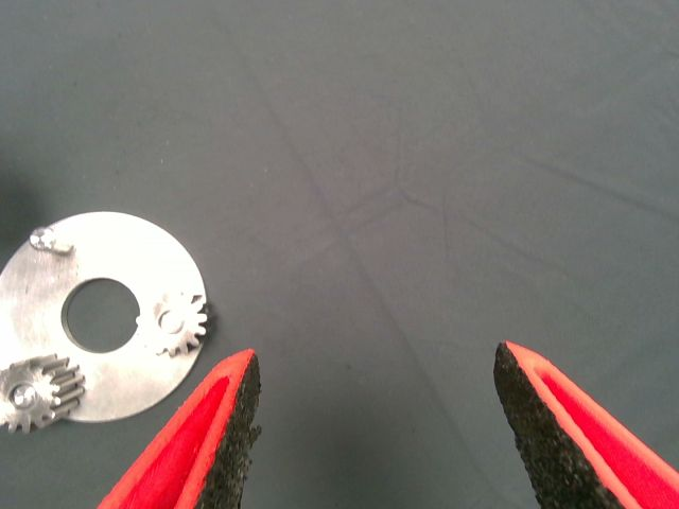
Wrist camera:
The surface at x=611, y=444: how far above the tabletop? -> Roughly 23.4 centimetres.
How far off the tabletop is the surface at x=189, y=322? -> Roughly 2.5 centimetres.
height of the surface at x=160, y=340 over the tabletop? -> Roughly 2.0 centimetres.
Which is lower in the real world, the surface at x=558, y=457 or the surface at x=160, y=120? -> The surface at x=160, y=120.
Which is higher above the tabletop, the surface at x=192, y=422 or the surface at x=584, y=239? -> The surface at x=192, y=422.
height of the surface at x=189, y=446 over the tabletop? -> Roughly 22.4 centimetres.
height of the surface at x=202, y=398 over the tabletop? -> Roughly 21.5 centimetres.
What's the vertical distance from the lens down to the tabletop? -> Roughly 29.4 centimetres.
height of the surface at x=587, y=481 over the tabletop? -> Roughly 23.5 centimetres.
